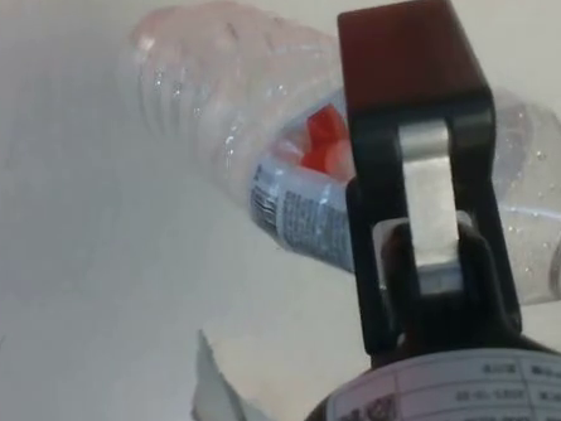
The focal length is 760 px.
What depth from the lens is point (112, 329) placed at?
2.015 ft

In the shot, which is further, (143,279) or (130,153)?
(143,279)

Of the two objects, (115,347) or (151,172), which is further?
(115,347)

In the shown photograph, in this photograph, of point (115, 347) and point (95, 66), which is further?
point (115, 347)

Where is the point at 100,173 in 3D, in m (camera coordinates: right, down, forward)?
(-0.121, -0.025, 0.523)

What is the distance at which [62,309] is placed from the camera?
0.590 meters

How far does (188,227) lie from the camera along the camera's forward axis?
0.568 m

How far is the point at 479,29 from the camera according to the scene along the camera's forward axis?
51.7 centimetres

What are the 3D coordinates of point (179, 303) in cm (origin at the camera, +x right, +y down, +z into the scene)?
(-8.1, 7.4, 61.2)

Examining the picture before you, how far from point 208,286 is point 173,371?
0.330 feet

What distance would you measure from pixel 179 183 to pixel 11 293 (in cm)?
15.1

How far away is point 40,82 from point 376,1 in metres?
0.212

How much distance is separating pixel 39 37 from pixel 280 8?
5.61 inches

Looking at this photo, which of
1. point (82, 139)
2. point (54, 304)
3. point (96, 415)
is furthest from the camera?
point (96, 415)

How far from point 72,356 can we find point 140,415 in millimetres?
101

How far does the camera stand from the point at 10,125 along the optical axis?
48.8 cm

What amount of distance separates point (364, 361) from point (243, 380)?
11.6cm

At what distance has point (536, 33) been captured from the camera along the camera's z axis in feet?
1.735

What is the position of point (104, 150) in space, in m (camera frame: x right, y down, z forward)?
(-0.116, -0.039, 0.513)

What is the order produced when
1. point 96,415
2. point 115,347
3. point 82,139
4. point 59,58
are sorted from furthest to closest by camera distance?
point 96,415, point 115,347, point 82,139, point 59,58

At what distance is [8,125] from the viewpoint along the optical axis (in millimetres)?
487

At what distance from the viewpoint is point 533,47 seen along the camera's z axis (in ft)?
1.757

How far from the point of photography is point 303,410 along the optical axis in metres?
0.735
